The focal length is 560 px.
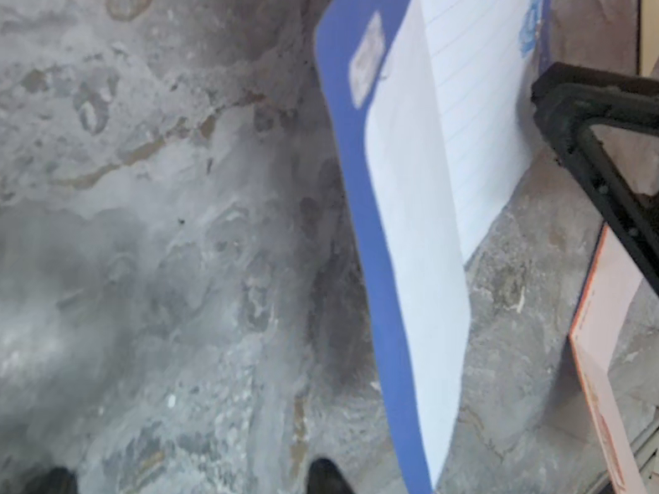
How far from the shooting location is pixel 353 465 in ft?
0.59

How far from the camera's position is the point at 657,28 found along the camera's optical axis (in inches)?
13.65

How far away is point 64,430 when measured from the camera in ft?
0.30

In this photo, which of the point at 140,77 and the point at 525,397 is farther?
the point at 525,397

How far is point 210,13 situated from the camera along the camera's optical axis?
0.10 metres

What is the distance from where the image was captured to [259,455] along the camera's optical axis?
0.14m

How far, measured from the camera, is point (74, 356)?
9.0 centimetres

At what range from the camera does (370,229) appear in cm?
10.8

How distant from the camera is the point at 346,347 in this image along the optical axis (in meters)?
0.16

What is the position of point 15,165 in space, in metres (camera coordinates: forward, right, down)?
(0.073, -0.045, -0.011)

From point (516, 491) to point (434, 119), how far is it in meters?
0.23

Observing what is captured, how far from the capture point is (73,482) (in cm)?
8.5

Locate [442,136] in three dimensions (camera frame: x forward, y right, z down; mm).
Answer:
(172, 31, -31)

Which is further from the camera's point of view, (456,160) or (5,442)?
(456,160)

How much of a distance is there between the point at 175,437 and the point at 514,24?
0.16 m

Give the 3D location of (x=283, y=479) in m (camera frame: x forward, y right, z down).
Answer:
(0.151, -0.013, 0.054)

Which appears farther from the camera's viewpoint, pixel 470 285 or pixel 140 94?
pixel 470 285

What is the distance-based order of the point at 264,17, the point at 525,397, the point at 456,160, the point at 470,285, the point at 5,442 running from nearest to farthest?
the point at 5,442, the point at 264,17, the point at 456,160, the point at 470,285, the point at 525,397

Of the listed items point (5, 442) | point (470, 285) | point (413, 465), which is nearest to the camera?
point (5, 442)

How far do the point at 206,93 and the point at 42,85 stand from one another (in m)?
0.03

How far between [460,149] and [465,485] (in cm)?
14.1

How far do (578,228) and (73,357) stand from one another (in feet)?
0.90
